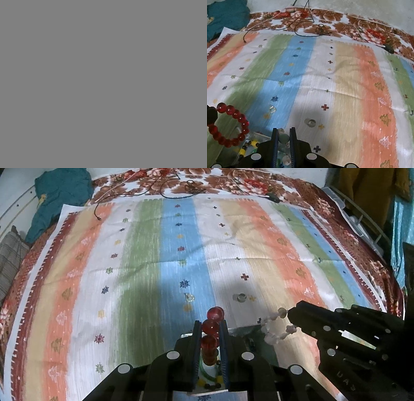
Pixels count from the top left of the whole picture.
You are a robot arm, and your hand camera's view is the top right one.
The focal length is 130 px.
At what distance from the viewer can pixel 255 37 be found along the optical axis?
652 mm

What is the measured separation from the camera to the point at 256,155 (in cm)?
6.7

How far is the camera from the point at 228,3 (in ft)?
2.57

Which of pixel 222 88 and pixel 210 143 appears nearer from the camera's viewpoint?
pixel 210 143

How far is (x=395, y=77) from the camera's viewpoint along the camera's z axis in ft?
1.55

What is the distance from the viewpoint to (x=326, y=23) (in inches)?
30.96

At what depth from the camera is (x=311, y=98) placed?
0.36 metres

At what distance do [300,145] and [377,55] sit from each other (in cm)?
63.9

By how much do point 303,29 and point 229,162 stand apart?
74.9 centimetres

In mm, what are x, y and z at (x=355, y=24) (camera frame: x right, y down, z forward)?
(322, -409, 772)

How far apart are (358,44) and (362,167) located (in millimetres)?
587

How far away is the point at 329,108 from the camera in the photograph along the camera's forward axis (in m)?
0.33

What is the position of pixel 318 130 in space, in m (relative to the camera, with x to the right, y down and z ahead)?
(0.021, 0.107, 0.289)

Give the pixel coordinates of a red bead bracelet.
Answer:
[231,124]

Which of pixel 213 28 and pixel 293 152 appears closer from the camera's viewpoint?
pixel 293 152

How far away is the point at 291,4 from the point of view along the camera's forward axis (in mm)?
872

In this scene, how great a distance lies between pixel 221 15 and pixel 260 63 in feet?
2.33

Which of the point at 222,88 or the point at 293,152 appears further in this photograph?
the point at 222,88
